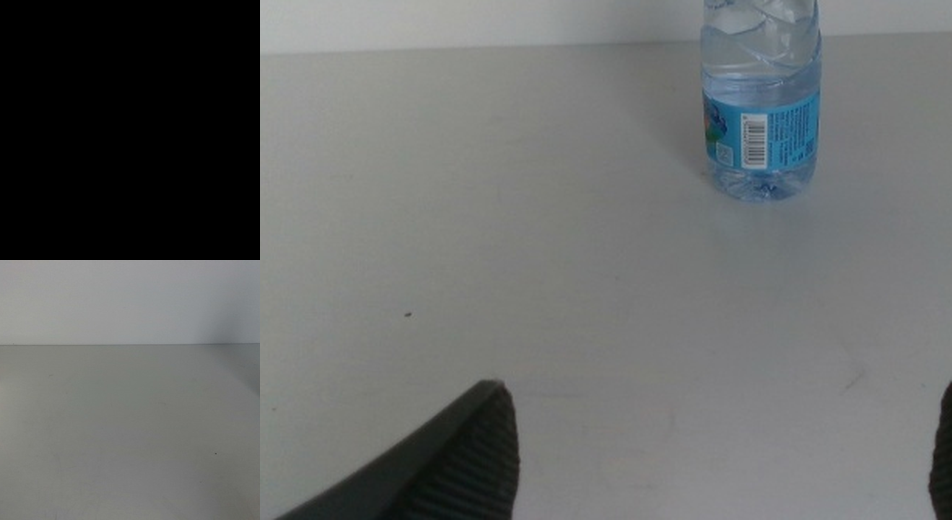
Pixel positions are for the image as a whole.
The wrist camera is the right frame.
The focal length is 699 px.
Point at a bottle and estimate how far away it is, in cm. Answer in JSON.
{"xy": [763, 101], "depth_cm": 37.2}
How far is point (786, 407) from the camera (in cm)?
28.9
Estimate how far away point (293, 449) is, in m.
0.283
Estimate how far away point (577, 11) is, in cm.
60.7
